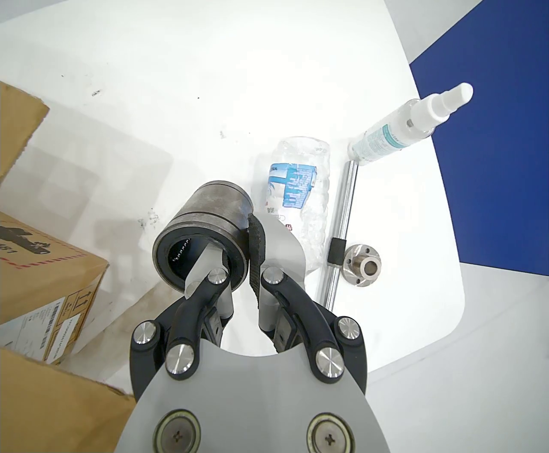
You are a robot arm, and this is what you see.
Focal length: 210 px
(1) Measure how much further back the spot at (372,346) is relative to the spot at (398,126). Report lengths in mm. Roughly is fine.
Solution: 86 mm
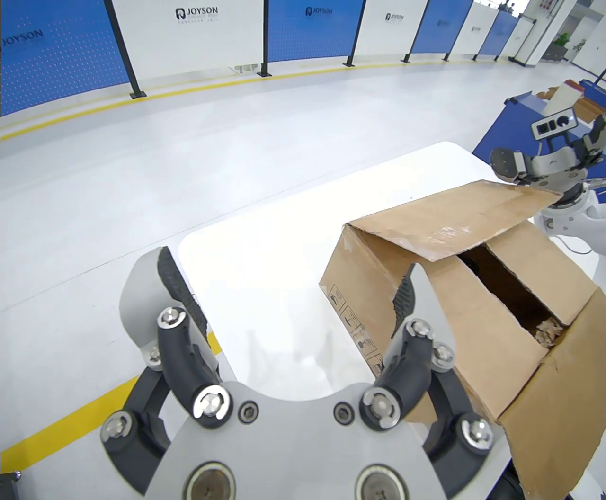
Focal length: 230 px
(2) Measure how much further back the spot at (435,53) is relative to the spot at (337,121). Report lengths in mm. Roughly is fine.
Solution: 1931 mm
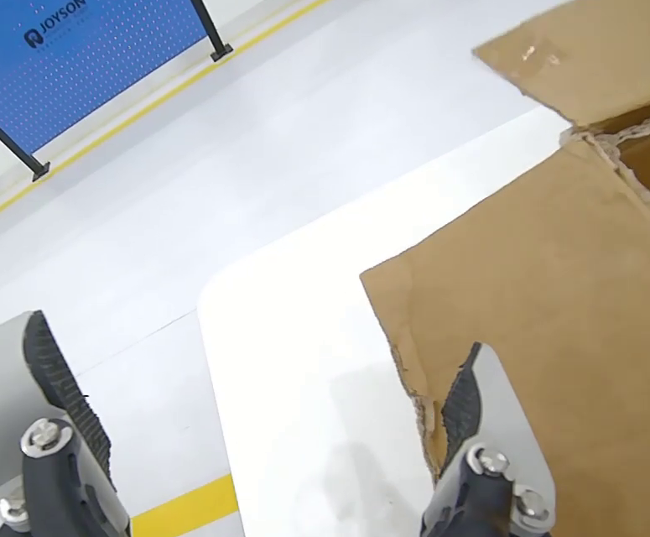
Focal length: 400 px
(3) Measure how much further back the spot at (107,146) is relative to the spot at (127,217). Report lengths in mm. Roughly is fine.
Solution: 541 mm
